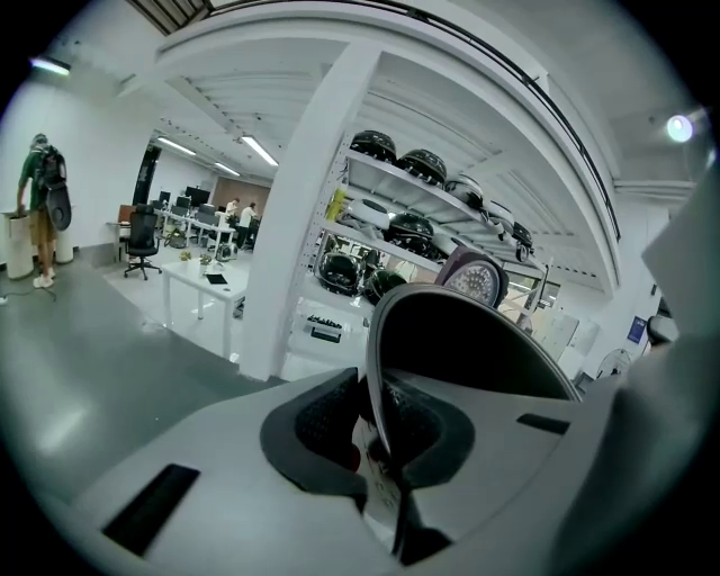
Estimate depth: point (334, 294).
About 1.15 meters.
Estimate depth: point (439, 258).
About 1.04 meters.
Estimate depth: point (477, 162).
About 1.56 meters.
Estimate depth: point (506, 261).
About 1.59 meters.
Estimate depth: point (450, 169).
About 1.97 meters.
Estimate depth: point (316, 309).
About 1.64 meters.
